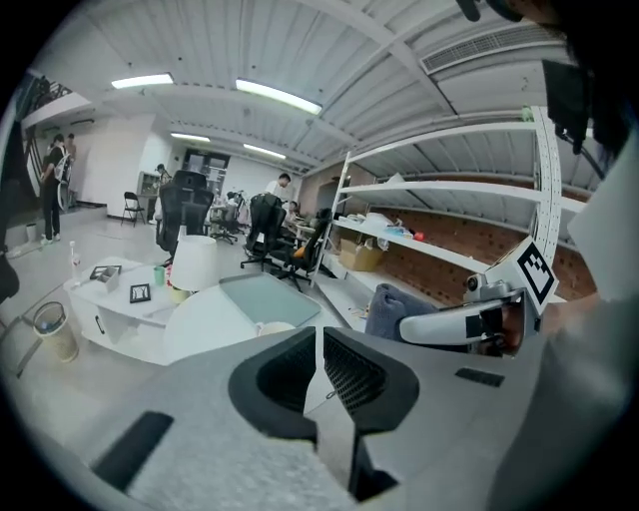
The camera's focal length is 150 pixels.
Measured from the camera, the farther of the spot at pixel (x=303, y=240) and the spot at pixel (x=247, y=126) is the spot at pixel (x=247, y=126).
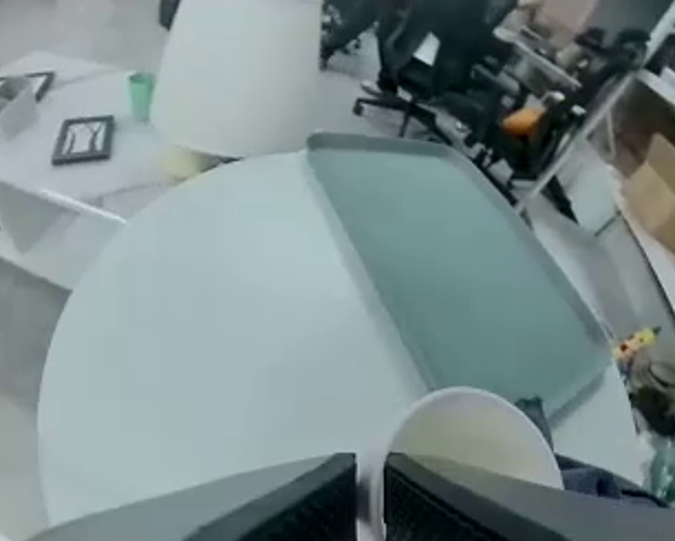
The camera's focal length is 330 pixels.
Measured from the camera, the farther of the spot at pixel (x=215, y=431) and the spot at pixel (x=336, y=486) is the spot at pixel (x=215, y=431).
